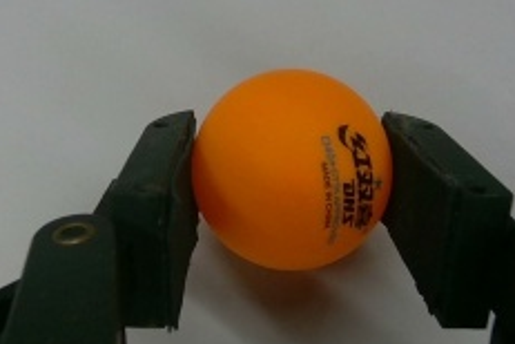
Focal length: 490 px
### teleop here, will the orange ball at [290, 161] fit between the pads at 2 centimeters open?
No.

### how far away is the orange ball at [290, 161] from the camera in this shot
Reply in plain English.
The camera is separated from the orange ball at [290, 161] by 7.0 centimeters.

